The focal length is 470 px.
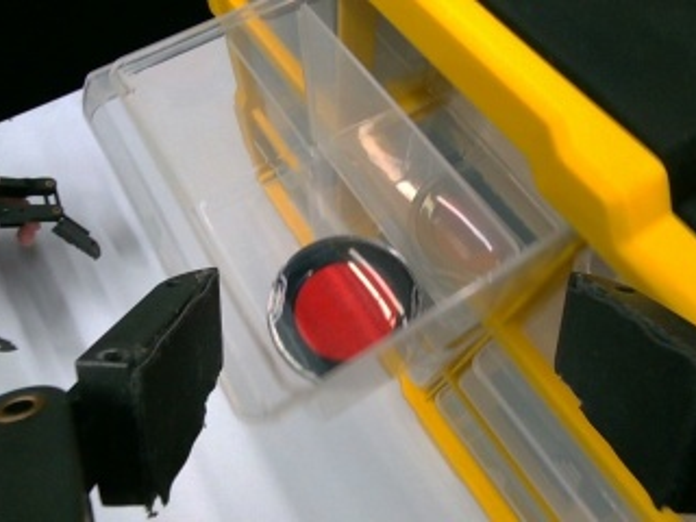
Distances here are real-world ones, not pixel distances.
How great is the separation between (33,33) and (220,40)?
968 millimetres

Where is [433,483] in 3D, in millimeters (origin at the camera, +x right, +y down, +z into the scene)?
(66, 171, 363)

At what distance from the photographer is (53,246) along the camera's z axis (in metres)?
0.445

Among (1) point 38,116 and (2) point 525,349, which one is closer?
(2) point 525,349

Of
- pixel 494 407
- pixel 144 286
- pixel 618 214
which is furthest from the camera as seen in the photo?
pixel 144 286

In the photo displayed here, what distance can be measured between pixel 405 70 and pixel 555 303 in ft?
0.421

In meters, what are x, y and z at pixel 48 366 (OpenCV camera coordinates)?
(-0.255, 0.090, 0.399)

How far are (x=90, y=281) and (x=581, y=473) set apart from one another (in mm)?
416

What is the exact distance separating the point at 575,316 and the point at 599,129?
0.047 meters

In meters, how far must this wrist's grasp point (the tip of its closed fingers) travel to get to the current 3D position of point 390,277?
0.079

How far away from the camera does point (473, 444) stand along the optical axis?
31.2 cm

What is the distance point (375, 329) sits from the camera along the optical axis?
18.4 centimetres

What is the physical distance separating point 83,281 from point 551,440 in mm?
408

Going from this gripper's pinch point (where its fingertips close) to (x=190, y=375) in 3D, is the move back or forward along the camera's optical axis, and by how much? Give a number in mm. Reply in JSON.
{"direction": "back", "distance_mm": 32}

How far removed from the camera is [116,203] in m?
0.465

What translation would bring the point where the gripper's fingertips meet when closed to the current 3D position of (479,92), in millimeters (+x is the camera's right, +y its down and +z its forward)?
(28, -52, 16)

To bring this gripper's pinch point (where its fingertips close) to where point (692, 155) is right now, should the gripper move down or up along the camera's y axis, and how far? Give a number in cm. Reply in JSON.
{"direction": "up", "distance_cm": 3.1}

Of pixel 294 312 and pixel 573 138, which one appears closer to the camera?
pixel 573 138

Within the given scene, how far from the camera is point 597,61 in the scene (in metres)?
0.117

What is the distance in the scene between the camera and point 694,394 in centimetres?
6.5

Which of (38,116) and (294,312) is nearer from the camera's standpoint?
(294,312)

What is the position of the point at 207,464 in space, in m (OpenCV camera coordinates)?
(-0.109, 0.159, 0.367)

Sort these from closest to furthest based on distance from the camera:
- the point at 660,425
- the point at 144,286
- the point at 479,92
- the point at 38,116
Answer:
the point at 660,425, the point at 479,92, the point at 144,286, the point at 38,116

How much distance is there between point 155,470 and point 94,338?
0.393 meters

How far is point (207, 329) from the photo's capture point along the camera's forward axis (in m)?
0.089

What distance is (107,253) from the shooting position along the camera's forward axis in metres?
0.442

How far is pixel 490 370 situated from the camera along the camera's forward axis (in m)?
0.205
